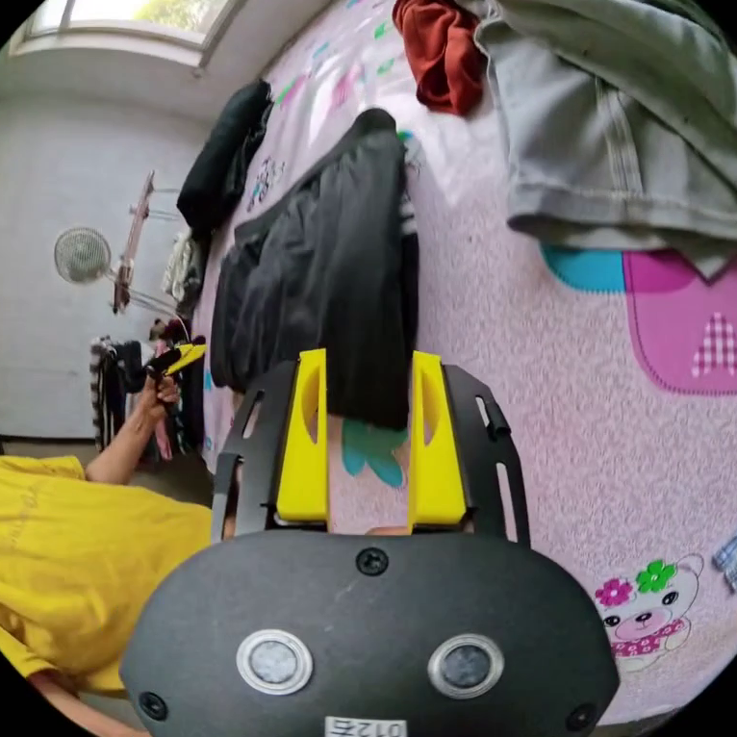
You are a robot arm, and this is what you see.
- The point at (537, 306) — depth (cm)? Round it. Tell me briefly.
- The point at (537, 306) sits about 16 centimetres away.
- Give me the depth of the point at (467, 347). (Unit: cm) Round it. Tell me briefly.
- Estimated at 19 centimetres.
- depth check: the point at (513, 317) beyond the point at (465, 501)?
- yes
- Which is nearer to us in this shot, the point at (139, 312) or the point at (286, 310)? Tell me briefly.
- Going with the point at (286, 310).
- What's the camera depth reading for the point at (561, 554) (cm)? Round it. Tell me briefly.
- It's 13 centimetres away.
